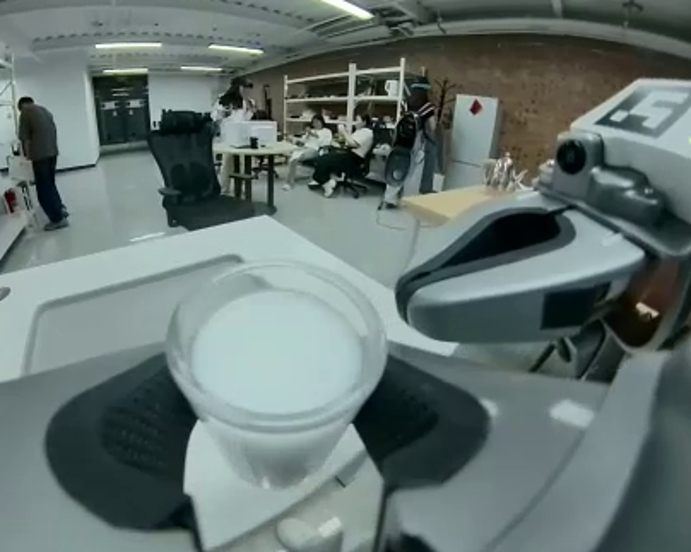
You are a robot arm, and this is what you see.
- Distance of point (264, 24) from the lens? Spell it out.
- two hundred thirty-two centimetres
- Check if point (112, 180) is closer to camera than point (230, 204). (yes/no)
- no
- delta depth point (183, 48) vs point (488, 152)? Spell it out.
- fifty-three centimetres
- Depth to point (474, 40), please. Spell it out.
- one hundred ninety-nine centimetres
